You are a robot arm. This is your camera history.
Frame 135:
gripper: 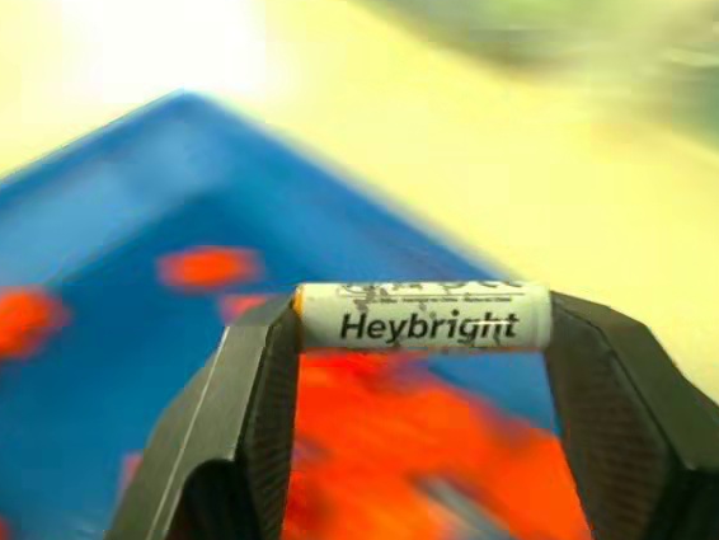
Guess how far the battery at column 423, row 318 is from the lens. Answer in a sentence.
The estimated depth of the battery at column 423, row 318 from the camera is 9.0 cm.

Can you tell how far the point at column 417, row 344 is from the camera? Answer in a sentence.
In this image, the depth of the point at column 417, row 344 is roughly 9.2 cm.

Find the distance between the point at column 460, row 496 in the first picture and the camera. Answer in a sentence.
Looking through the camera, the point at column 460, row 496 in the first picture is about 14.1 cm away.

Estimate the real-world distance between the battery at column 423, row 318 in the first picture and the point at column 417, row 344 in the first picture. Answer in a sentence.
The segment joining the battery at column 423, row 318 in the first picture and the point at column 417, row 344 in the first picture has a length of 0.5 cm.

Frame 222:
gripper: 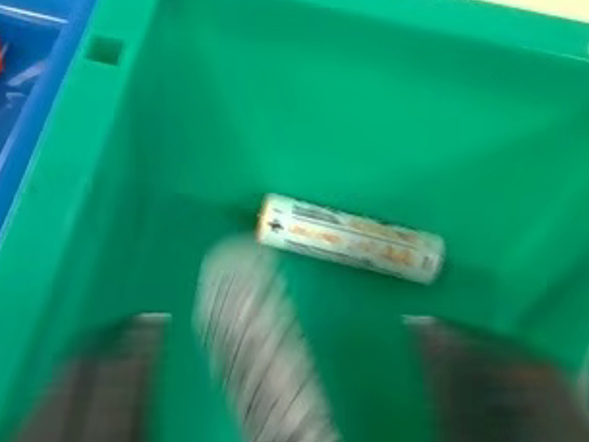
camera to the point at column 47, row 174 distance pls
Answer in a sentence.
The range from the camera to the point at column 47, row 174 is 12.1 cm.

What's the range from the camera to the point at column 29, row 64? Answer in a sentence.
From the lens, the point at column 29, row 64 is about 22.4 cm away.

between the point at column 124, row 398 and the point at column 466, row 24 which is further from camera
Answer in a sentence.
Of the point at column 124, row 398 and the point at column 466, row 24, the more remote from the camera is the point at column 466, row 24.

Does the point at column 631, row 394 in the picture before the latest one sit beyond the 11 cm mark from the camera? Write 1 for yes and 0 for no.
0

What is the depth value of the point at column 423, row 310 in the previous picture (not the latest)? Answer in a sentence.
The point at column 423, row 310 in the previous picture (not the latest) sits 9.0 cm from the camera.

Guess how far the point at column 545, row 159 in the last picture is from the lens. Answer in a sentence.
The estimated depth of the point at column 545, row 159 in the last picture from the camera is 17.5 cm.

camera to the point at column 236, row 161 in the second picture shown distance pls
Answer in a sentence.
The point at column 236, row 161 in the second picture shown lies at roughly 19.6 cm from the camera.

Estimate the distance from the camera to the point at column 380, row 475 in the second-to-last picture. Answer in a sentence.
The z-distance from the camera to the point at column 380, row 475 in the second-to-last picture is 14.6 cm.

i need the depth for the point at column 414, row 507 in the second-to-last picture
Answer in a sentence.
Seen from the camera, the point at column 414, row 507 in the second-to-last picture lies at a depth of 14.1 cm.

